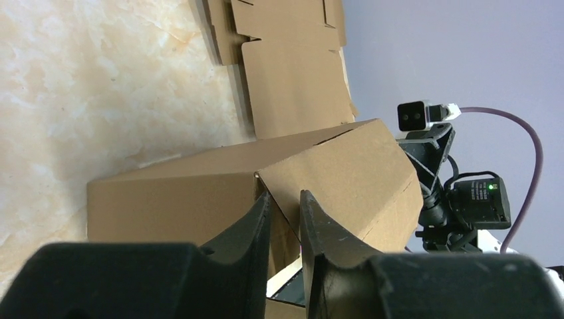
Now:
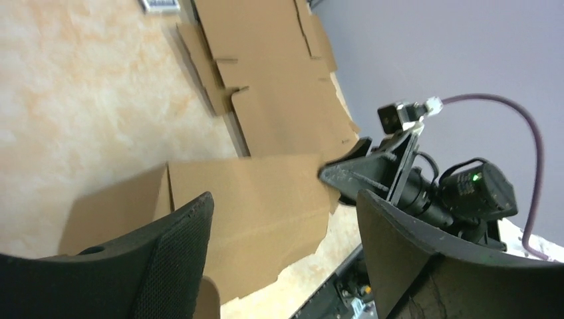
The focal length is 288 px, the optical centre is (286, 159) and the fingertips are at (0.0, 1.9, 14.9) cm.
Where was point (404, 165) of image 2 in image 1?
[445, 155]
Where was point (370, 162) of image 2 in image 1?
[416, 146]
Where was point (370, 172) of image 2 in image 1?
[417, 155]
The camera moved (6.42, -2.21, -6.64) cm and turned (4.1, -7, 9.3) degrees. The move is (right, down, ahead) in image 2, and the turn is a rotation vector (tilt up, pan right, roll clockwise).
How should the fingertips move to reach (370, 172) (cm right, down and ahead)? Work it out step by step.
Same point in image 1: (417, 155)
Lens distortion: small
Without the rotation = (417, 155) rotated by (-4.1, 7, -9.3) degrees = (461, 150)
Parallax in x = 461 - 370 = 91 px
Pixels from centre = 461 - 286 = 175 px
Depth = (focal length · move right - pixels from centre · move ahead) / parallax = (288 · 6.42 - 175 · (-6.64)) / 91 = (1848.96 - (-1162)) / 91 = 3010.96 / 91 = 33.1 cm
Right of the camera = (x - centre x) · depth / focal length = (370 - 286) · 33.1 / 288 = 9.7 cm
Down from the camera = (y - centre y) · depth / focal length = (172 - 159) · 33.1 / 288 = 1.5 cm
Offset = (right, down, depth) - fingertips = (9.7, 1.5, 33.1) - (0.0, 1.9, 14.9) = (9.7, -0.4, 18.2) cm
Between the fingers? no
